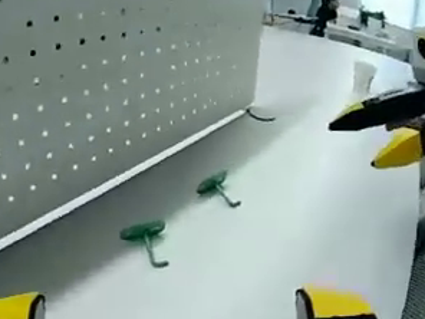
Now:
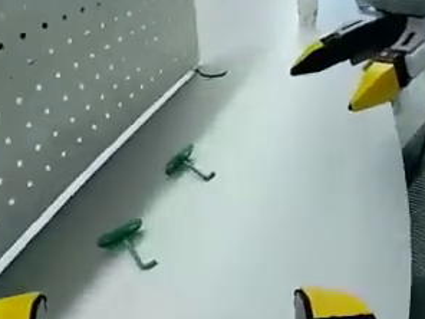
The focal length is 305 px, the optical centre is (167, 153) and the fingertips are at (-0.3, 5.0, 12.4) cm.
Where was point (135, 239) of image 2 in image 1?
[154, 240]
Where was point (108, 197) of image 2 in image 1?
[138, 200]
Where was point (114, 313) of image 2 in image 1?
[118, 297]
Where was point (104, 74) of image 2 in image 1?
[164, 90]
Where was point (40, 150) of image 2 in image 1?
[90, 142]
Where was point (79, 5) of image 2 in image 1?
[156, 24]
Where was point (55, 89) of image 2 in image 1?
[118, 92]
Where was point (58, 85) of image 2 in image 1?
[122, 89]
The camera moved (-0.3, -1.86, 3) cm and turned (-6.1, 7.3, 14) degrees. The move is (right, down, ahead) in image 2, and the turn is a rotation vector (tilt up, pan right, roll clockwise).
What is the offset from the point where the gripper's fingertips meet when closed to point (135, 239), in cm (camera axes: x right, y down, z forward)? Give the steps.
In image 1: (154, 240)
Lens distortion: small
With the camera's turn undone = (154, 240) rotated by (6.1, -7.3, -14) degrees = (133, 212)
Shift in y = 212 - 239 = -27 px
Pixels from centre = 212 - 153 = 59 px
Depth = (focal length * move down - pixels from centre * move ahead) / shift = (305 * (-1.86) - 59 * 3) / (-27) = (-567.3 - 177) / (-27) = -744.3 / (-27) = 27.6 cm
Right of the camera ≈ -3.0 cm
Down from the camera ≈ 8.0 cm
From the fingertips = (right, down, depth) - fingertips = (-3.0, 8.0, 27.6) - (-0.3, 5.0, 12.4) = (-2.7, 3.0, 15.2) cm
Would closing now pinch that exact spot? no
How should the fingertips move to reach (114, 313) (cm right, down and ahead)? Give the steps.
In image 1: (118, 297)
Lens distortion: too large to triangulate
Depth ≈ 21.3 cm
Right of the camera ≈ -4.2 cm
Down from the camera ≈ 12.6 cm
From the fingertips = (right, down, depth) - fingertips = (-4.2, 12.6, 21.3) - (-0.3, 5.0, 12.4) = (-3.9, 7.6, 8.9) cm
Would closing now pinch that exact spot? no
